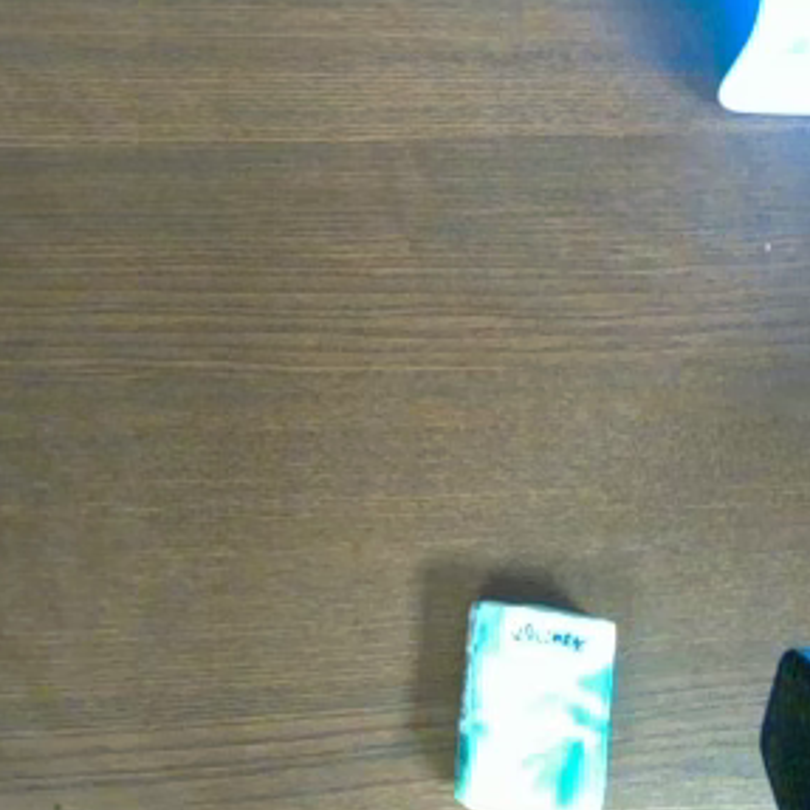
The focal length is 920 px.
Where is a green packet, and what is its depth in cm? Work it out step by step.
Pixel: (540, 650)
Edges: (464, 707), (607, 721)
Apparent span = √((607 − 464)² + (721 − 707)²) = 144 px
Real span ≈ 5.3 cm
Distance from the camera = focal length × real span / apparent span = 920 × 5.3 / 144 = 33.9 cm
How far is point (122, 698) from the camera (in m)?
0.37
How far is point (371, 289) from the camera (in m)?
0.40
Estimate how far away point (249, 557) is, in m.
0.38
